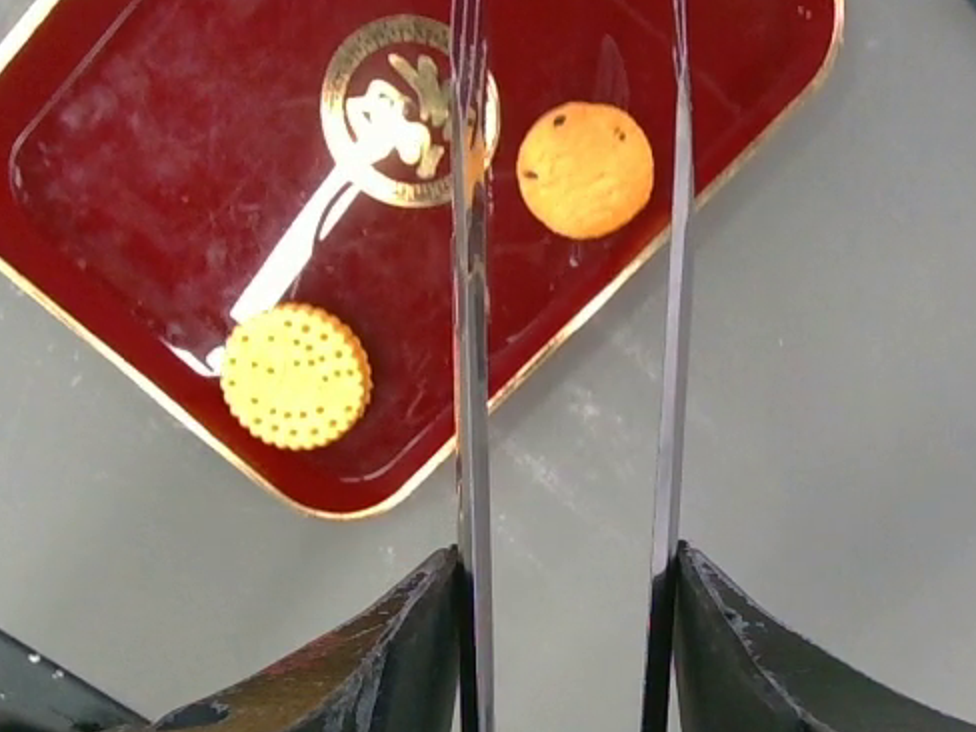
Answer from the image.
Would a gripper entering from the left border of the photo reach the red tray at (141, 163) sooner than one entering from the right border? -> Yes.
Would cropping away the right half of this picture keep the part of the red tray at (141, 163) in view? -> Yes.
